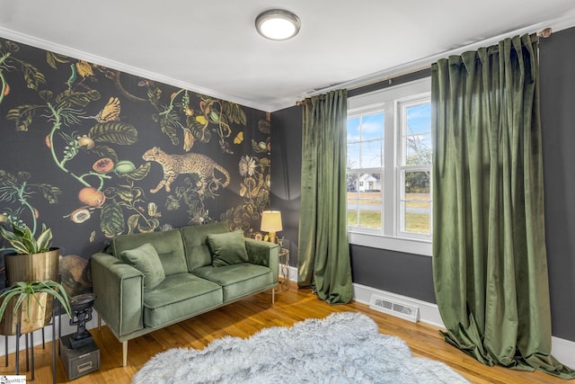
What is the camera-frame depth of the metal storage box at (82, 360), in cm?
203.7
